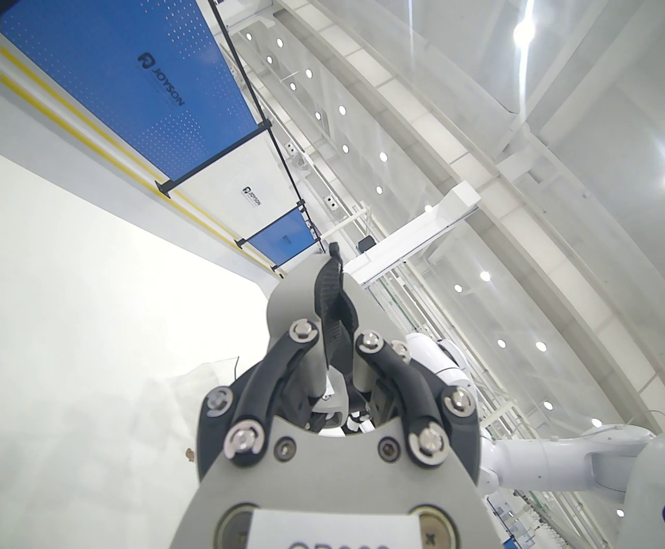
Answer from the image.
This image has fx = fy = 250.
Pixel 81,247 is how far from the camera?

0.9 ft

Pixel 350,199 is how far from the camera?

20.3 ft

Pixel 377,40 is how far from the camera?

12.9 ft

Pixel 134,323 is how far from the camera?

0.9 ft

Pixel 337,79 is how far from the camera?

15.8 ft

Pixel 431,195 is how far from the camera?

15.0 ft

